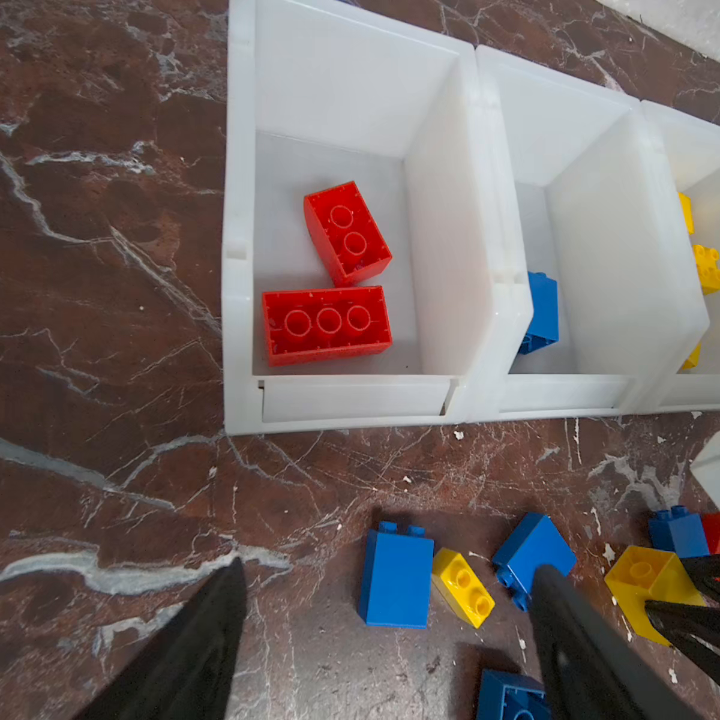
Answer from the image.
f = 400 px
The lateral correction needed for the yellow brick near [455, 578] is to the right.
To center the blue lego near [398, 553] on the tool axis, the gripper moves 0.3 in to the right and 3.3 in down.
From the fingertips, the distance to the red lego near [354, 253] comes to 6.8 in.
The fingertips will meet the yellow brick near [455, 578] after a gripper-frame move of 1.4 in to the right, 3.7 in down and 2.8 in forward.
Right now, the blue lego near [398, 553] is 4.4 in from the gripper tips.
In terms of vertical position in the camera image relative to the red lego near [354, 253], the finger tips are further down.
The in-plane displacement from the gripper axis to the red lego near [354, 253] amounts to 0.7 in to the left and 1.3 in up.
